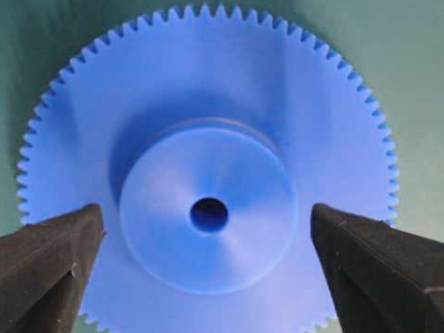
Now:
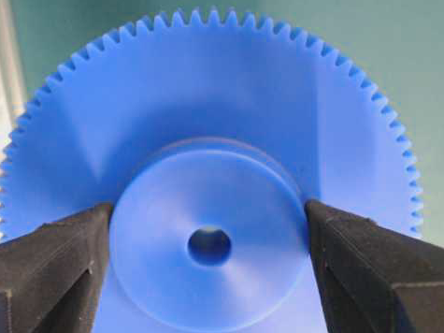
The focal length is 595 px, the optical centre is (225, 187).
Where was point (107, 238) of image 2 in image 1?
moved
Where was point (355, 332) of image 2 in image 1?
on the gripper
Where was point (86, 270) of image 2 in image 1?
on the gripper
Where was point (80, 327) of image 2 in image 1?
on the gripper
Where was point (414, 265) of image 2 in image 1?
on the gripper
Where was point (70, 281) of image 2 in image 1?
on the gripper
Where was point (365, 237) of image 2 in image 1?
on the gripper
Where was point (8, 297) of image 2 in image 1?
on the gripper
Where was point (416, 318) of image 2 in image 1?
on the gripper
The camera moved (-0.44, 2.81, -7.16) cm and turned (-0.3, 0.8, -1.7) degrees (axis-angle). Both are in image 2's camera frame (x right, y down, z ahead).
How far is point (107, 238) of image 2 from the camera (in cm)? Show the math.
Same point in image 1: it moved, so can't triangulate
Depth by eye ≈ 15.7 cm
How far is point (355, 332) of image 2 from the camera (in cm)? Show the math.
Same point in image 1: it moves with the camera, so can't triangulate
Depth by eye ≈ 12.8 cm
